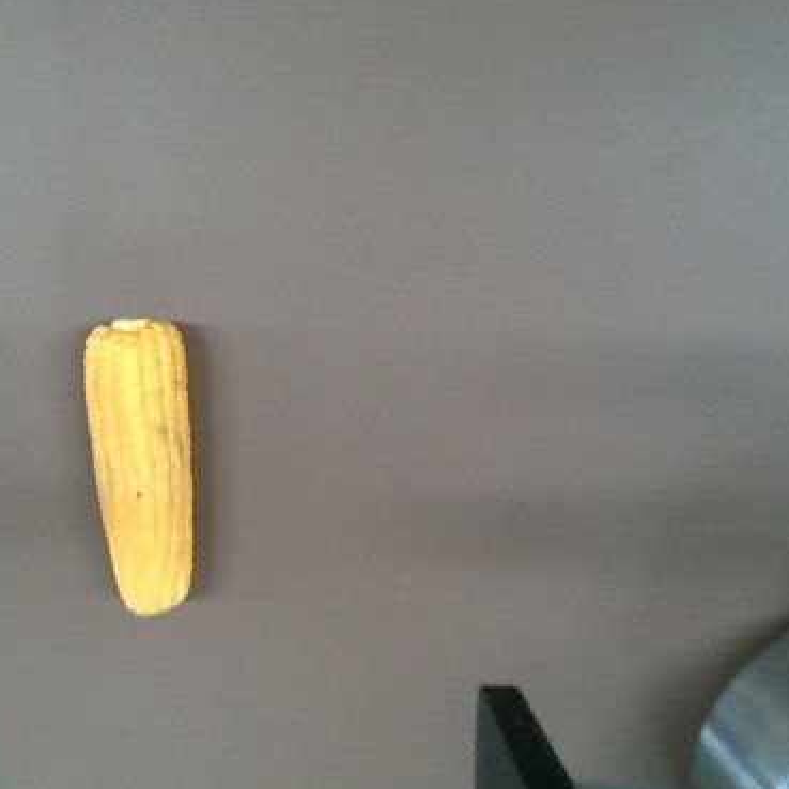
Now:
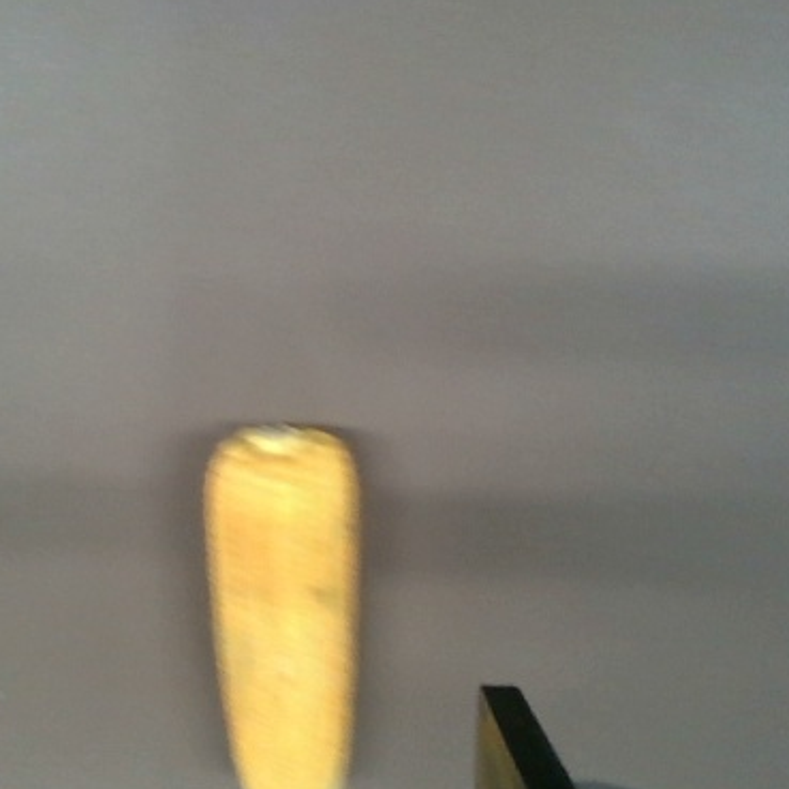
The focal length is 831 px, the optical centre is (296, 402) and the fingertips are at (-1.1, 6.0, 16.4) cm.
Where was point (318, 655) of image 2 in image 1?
[160, 477]
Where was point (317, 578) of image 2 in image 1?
[156, 418]
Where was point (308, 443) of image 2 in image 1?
[151, 323]
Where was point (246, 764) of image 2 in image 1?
[117, 565]
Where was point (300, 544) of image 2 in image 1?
[143, 393]
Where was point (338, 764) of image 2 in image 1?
[181, 564]
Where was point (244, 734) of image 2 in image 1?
[115, 540]
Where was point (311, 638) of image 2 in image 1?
[154, 463]
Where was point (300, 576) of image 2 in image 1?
[144, 416]
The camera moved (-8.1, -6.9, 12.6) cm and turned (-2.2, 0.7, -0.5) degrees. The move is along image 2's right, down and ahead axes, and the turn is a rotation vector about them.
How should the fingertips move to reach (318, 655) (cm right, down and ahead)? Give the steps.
Match in image 1: (160, 477)
Lens distortion: small
With the camera's turn undone = (160, 477) rotated by (2.2, -0.7, 0.5) degrees = (149, 444)
Shift in y = 444 − 655 = -211 px
Pixels from centre = 444 − 402 = 42 px
Depth = (focal length × move down − pixels from centre × move ahead) / shift = (831 × (-6.9) − 42 × 12.6) / (-211) = (-5733.9 − 529.2) / (-211) = -6263.1 / (-211) = 29.7 cm
Right of the camera = (x − centre x) × depth / focal length = (318 − 296) × 29.7 / 831 = 0.8 cm
Down from the camera = (y − centre y) × depth / focal length = (655 − 402) × 29.7 / 831 = 9.0 cm
From the fingertips = (right, down, depth) − fingertips = (0.8, 9.0, 29.7) − (-1.1, 6.0, 16.4) = (1.9, 3.0, 13.3) cm
Between the fingers? no
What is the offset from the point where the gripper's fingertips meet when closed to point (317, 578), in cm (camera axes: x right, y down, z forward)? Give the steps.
Match in image 1: (156, 418)
Lens distortion: small
With the camera's turn undone = (156, 418) rotated by (2.2, -0.7, 0.5) degrees = (146, 385)
Shift in y = 385 − 578 = -193 px
Pixels from centre = 385 − 402 = -17 px
Depth = (focal length × move down − pixels from centre × move ahead) / shift = (831 × (-6.9) − (-17) × 12.6) / (-193) = (-5733.9 − (-214.2)) / (-193) = -5519.7 / (-193) = 28.6 cm
Right of the camera = (x − centre x) × depth / focal length = (317 − 296) × 28.6 / 831 = 0.7 cm
Down from the camera = (y − centre y) × depth / focal length = (578 − 402) × 28.6 / 831 = 6.1 cm
From the fingertips = (right, down, depth) − fingertips = (0.7, 6.1, 28.6) − (-1.1, 6.0, 16.4) = (1.8, 0.1, 12.2) cm
Between the fingers? no
